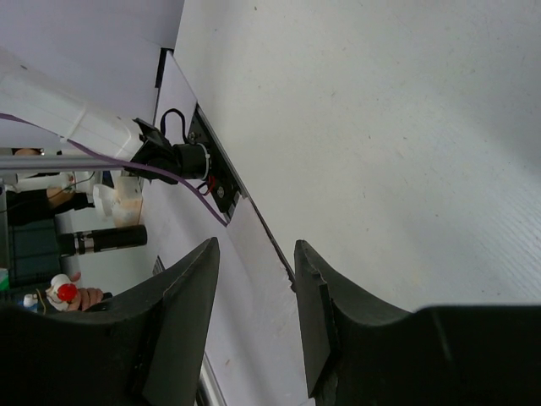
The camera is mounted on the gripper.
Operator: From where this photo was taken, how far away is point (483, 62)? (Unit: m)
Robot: ~0.230 metres
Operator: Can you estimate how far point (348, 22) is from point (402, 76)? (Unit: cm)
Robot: ~8.9 centimetres
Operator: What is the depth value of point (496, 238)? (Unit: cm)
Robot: ~23.5 centimetres
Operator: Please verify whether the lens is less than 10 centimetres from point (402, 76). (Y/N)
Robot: N
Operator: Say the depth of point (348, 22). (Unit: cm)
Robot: ~32.3 centimetres
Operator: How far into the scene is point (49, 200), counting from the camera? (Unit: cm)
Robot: ~138.8 centimetres
